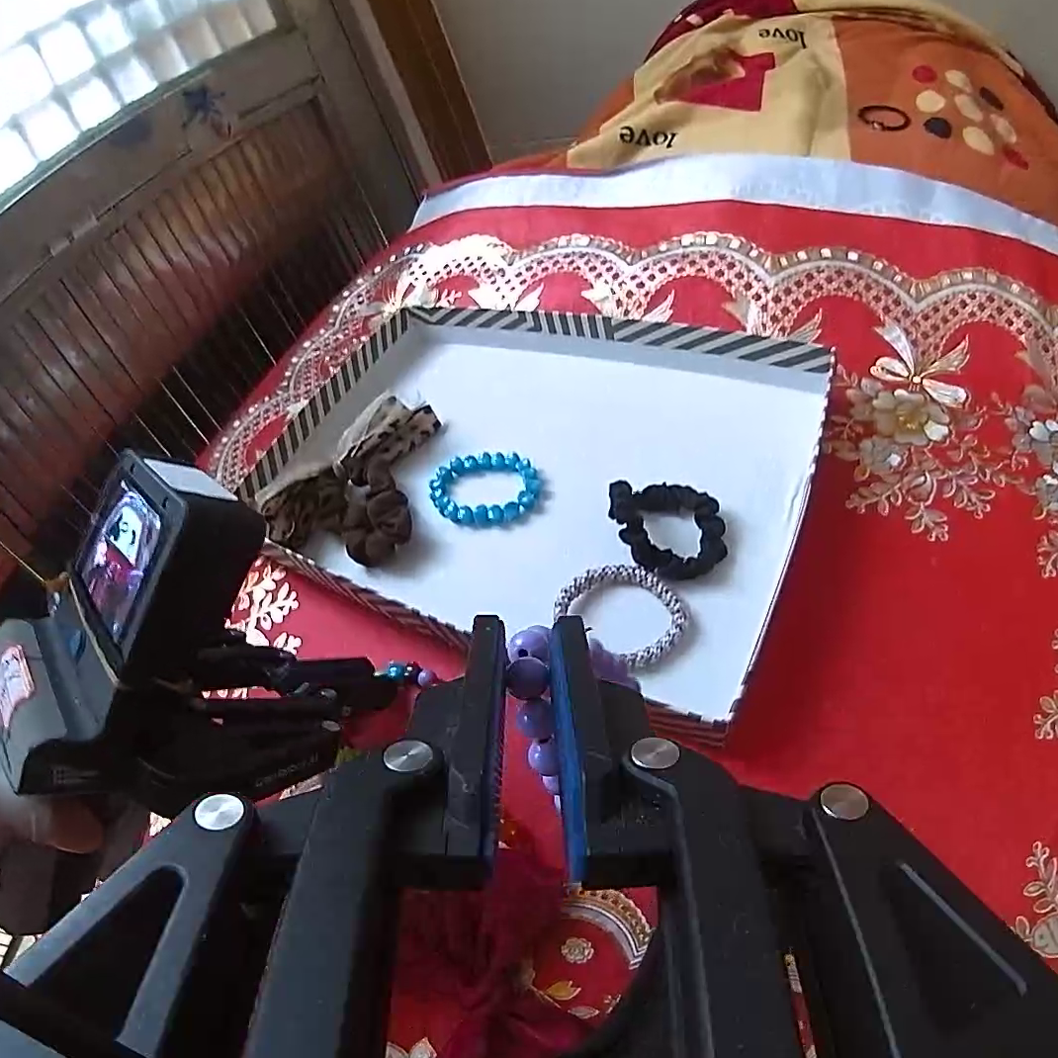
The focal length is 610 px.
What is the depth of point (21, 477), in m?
0.449
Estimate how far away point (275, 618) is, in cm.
34.6
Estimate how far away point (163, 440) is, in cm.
58.7
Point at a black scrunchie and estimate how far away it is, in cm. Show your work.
Location: (626, 504)
Edge pixels: (620, 529), (724, 536)
Size in pixels = sqrt((724 - 620)^2 + (536 - 529)^2) = 104 px
Physical size: about 5.2 cm
Distance = focal length * physical size / size in pixels = 610 * 5.2 / 104 = 30.5 cm
